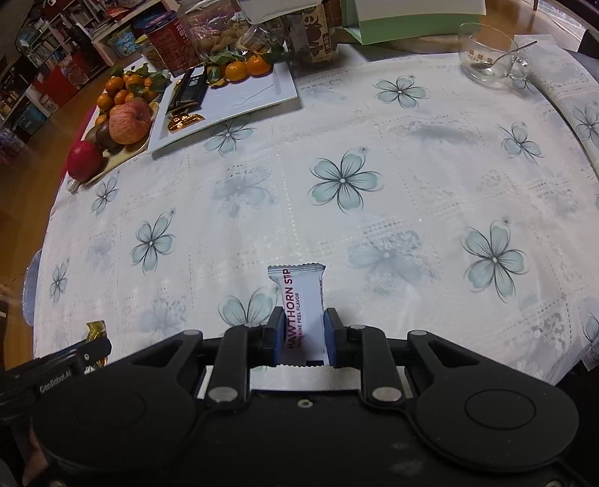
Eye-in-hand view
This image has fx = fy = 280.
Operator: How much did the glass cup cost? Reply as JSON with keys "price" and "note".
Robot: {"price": null, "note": "can't tell the price from the photo"}
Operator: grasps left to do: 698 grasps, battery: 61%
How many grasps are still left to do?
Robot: There are 698 grasps left to do.
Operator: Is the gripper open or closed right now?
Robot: It's closed on a small wrapped packet.
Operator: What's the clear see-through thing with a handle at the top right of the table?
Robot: a glass cup
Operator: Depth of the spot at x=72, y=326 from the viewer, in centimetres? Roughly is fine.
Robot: The estimated depth of the spot at x=72, y=326 from the camera is 31 centimeters.
